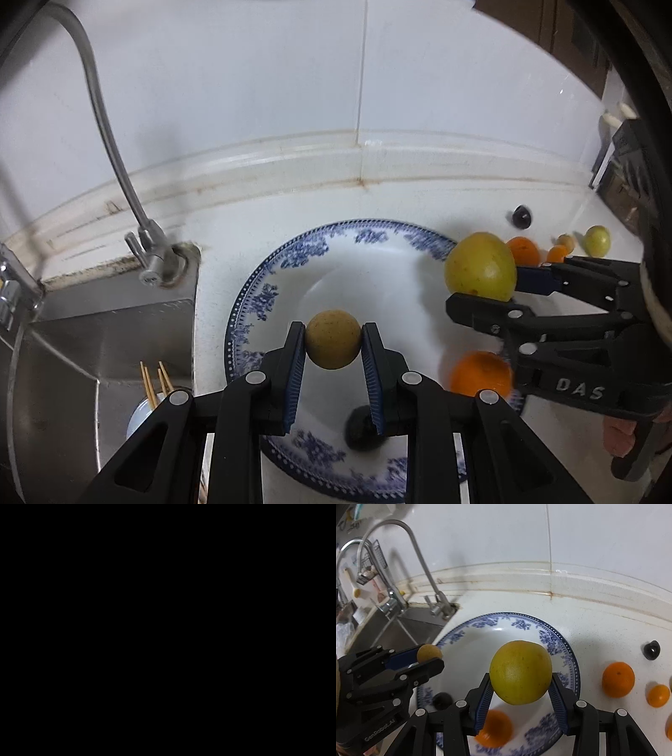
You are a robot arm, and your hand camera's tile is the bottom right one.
the lemon seen at column 520, row 672, width
(in metres) Roughly is fine.
0.05 m
Between the lemon seen at column 520, row 672 and the plate seen at column 572, row 666, which is nearer the lens?
the lemon
